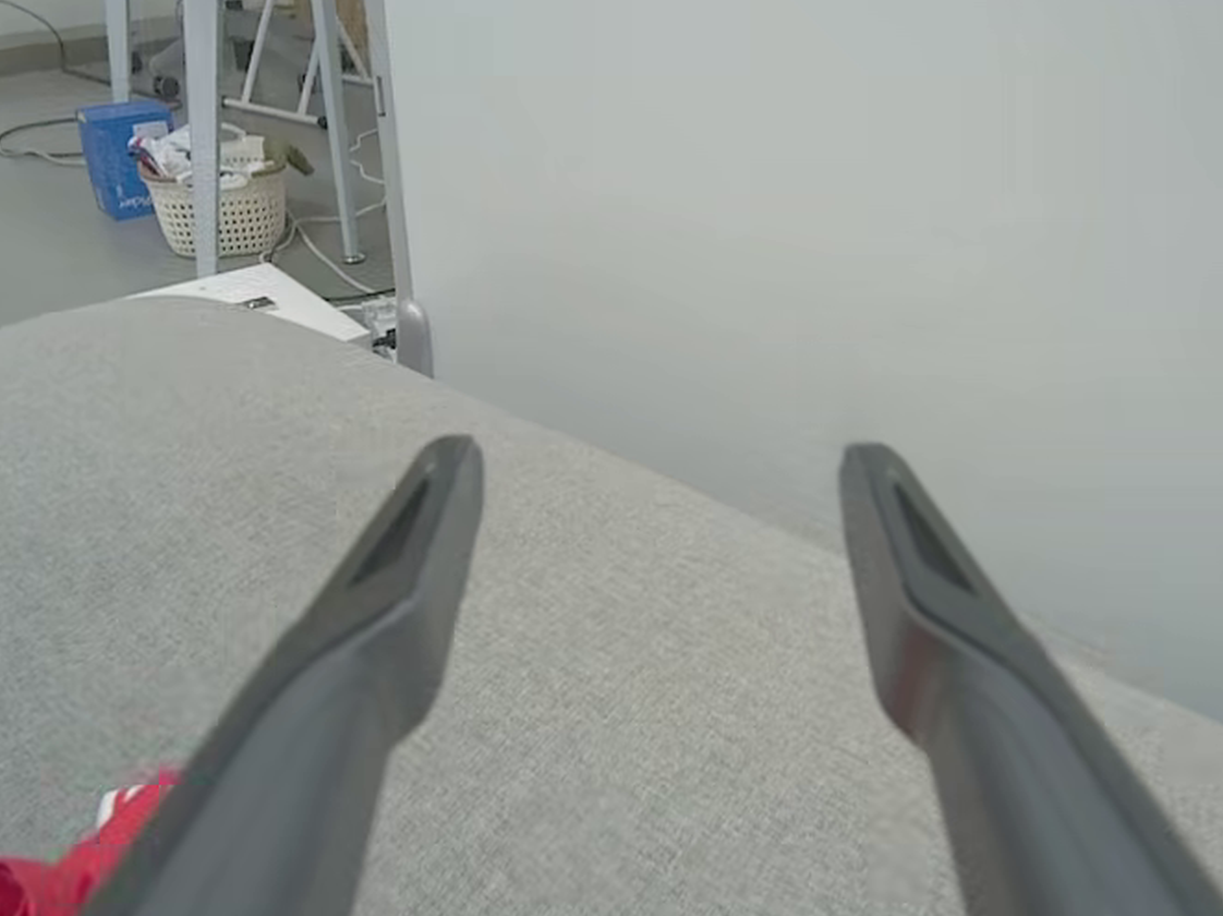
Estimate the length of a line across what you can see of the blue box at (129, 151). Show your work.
Physical size ≈ 22.0 cm
Endpoints: (122, 103), (139, 214)
Size in the image = sqrt((139 - 122)^2 + (214 - 103)^2) = 112 px
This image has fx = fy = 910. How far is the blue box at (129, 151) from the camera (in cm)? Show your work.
Distance from the camera = focal length * physical size / size in the image = 910 * 22.0 / 112 = 178.8 cm
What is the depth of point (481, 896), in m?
0.258
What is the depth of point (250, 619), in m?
0.350
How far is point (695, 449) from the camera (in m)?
0.720
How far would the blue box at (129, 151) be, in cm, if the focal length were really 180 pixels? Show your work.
Distance from the camera = focal length * physical size / size in the image = 180 * 22.0 / 112 = 35.4 cm
